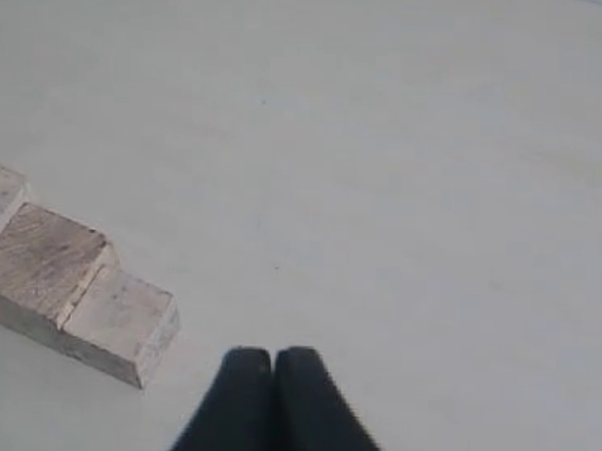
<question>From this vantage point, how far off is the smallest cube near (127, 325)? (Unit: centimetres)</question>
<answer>That's 38cm.</answer>
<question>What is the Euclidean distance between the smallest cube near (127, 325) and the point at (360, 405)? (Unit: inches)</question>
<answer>Estimated: 5in.</answer>
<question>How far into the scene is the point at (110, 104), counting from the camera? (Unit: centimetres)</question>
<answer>It's 50cm away.</answer>
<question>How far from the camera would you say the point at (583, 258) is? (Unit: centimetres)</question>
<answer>Roughly 46cm from the viewpoint.</answer>
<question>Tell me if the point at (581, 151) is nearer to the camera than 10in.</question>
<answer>no</answer>
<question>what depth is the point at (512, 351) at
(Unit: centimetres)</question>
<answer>The depth is 43cm.</answer>
